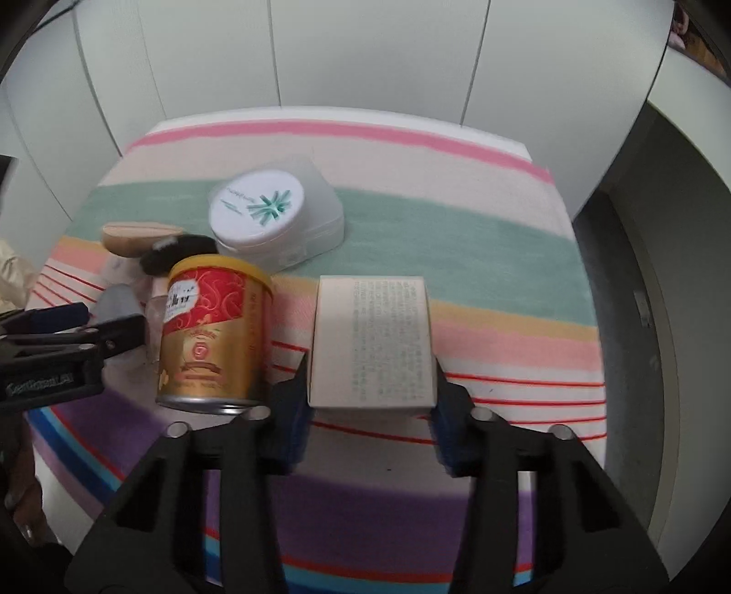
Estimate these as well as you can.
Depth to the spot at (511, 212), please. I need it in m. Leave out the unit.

0.20

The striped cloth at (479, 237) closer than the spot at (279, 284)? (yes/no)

no

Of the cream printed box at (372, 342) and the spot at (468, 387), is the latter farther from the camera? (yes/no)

yes

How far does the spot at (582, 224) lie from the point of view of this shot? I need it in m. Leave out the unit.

0.83

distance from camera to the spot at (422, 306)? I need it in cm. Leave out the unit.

10

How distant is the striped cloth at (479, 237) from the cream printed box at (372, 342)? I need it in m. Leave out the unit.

0.13

